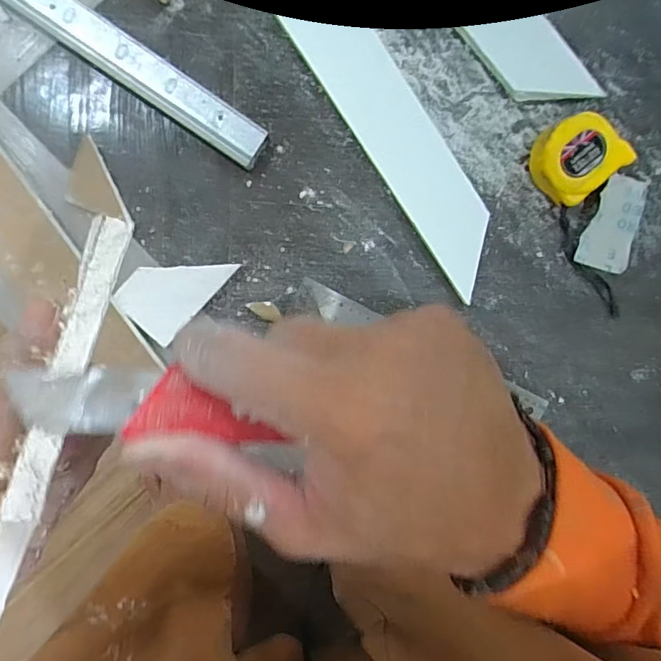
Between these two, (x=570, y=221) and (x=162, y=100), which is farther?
(x=570, y=221)

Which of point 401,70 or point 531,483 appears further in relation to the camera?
point 401,70

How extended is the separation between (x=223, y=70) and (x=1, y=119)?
0.212 metres

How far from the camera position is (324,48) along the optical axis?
1.564ft

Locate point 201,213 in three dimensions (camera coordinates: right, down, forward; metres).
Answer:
(-0.131, -0.118, 0.483)

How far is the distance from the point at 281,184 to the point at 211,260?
105mm

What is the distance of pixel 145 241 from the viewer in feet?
1.575

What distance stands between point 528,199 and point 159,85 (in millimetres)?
390

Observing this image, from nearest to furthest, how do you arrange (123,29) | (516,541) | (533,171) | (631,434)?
(516,541)
(123,29)
(533,171)
(631,434)

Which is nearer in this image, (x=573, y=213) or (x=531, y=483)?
(x=531, y=483)

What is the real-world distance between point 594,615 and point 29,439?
20.1 centimetres

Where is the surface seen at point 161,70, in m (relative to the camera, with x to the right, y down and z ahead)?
(-0.159, -0.244, 0.448)

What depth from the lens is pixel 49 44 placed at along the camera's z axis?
45.3cm

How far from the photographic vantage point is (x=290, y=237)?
19.44 inches

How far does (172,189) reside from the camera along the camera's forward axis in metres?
0.476

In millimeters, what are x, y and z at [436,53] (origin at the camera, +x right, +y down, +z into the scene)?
(109, -285, 491)

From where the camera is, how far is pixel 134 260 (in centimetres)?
47.8

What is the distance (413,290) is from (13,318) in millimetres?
404

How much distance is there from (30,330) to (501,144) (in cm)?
51.6

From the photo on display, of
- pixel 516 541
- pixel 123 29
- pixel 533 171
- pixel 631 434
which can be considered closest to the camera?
pixel 516 541

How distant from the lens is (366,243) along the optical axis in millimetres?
501

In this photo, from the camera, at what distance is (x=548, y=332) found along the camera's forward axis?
53.1cm

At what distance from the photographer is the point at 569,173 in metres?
0.478
